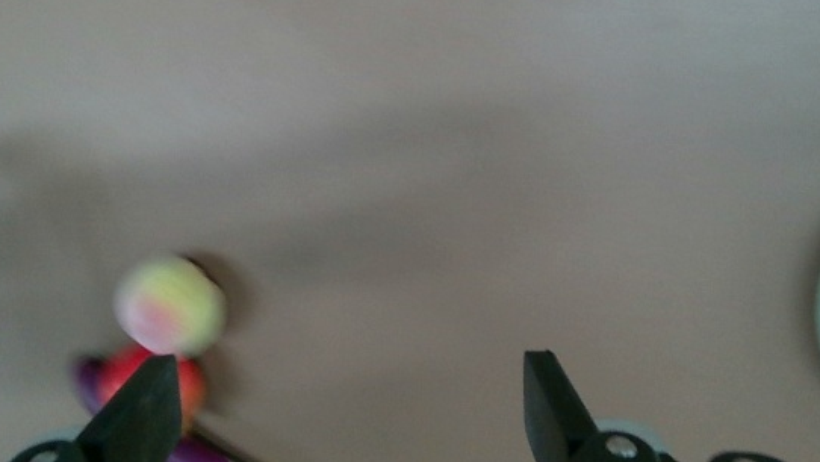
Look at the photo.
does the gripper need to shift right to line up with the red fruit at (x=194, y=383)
No.

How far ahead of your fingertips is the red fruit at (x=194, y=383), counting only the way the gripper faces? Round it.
It's 34 cm.

